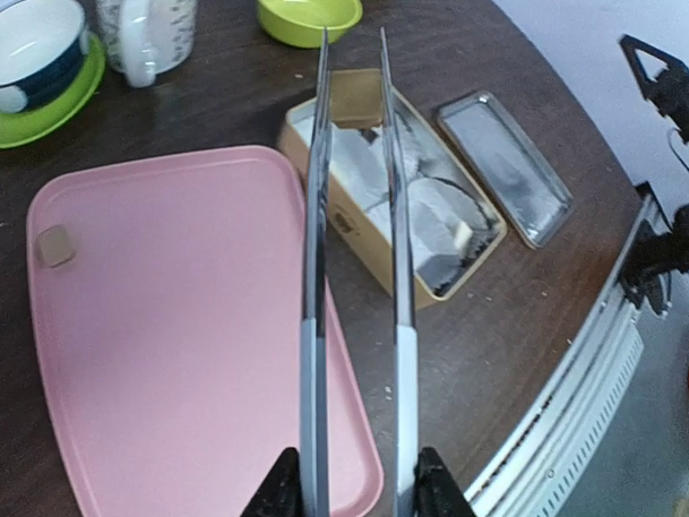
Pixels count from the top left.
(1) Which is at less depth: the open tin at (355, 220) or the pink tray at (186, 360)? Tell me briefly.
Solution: The pink tray is in front.
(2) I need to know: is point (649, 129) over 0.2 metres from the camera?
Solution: yes
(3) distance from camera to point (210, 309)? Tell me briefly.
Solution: Around 0.263 metres.
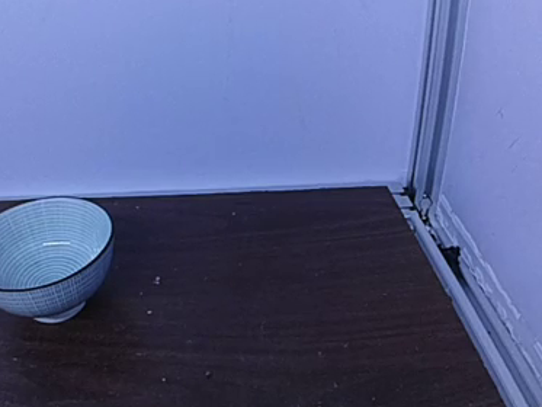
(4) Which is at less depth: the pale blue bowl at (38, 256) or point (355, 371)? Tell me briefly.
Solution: Point (355, 371) is in front.
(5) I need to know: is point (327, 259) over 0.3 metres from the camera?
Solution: yes
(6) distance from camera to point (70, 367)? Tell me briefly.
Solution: Around 0.294 metres.
